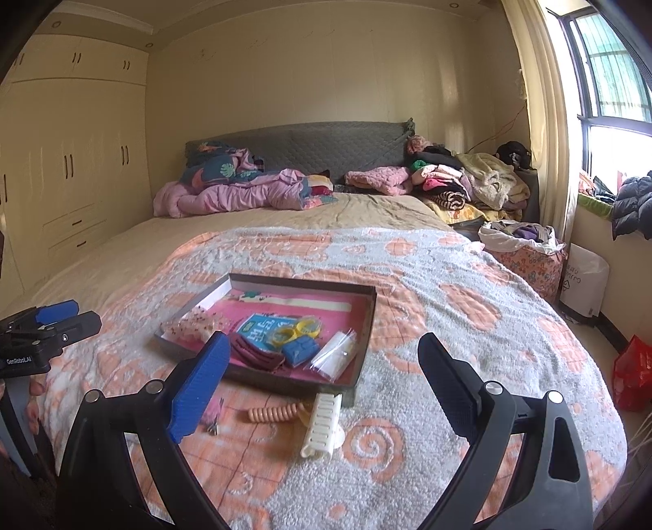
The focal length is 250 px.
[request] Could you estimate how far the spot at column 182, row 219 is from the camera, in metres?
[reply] 1.378 m
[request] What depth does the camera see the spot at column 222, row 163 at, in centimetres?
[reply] 140.8 cm
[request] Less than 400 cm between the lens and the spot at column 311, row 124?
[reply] Yes
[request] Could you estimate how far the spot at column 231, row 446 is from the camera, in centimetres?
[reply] 19.7 cm
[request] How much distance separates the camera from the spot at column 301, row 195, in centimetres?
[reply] 126.8 cm
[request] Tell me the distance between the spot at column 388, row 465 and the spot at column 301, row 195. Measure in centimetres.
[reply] 124.0 cm
